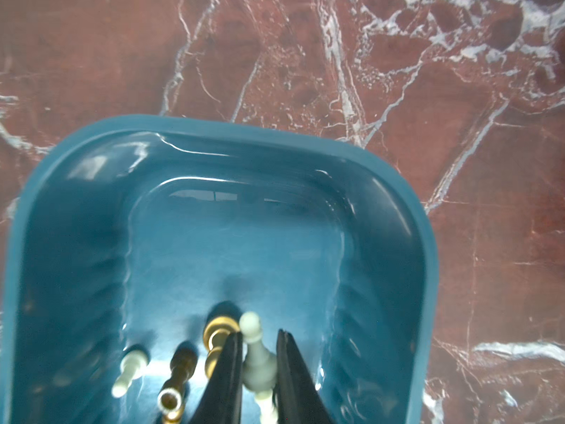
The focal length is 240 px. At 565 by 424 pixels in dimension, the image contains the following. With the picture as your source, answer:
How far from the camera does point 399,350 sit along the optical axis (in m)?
0.12

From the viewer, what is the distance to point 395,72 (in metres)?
0.16

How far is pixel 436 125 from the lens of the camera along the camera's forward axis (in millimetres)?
170

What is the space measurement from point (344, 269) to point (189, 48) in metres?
0.17

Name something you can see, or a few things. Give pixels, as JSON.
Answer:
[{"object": "white pawn", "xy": [257, 361]}]

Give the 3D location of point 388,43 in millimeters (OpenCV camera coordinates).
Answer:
(68, -102, 162)

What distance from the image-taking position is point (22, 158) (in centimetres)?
13.4

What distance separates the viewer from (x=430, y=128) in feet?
0.56

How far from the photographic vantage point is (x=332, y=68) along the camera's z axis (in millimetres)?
158

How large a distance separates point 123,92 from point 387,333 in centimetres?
20.2

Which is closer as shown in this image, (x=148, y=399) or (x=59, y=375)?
(x=59, y=375)

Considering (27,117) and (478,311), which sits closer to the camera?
(27,117)

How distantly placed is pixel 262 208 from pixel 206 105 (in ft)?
0.23

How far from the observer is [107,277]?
0.12 meters

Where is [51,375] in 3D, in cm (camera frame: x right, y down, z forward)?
(-10.2, 6.7, 9.5)

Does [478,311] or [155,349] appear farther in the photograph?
[478,311]

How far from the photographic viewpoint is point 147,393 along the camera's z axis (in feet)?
0.49

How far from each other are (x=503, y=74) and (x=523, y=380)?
0.20 metres
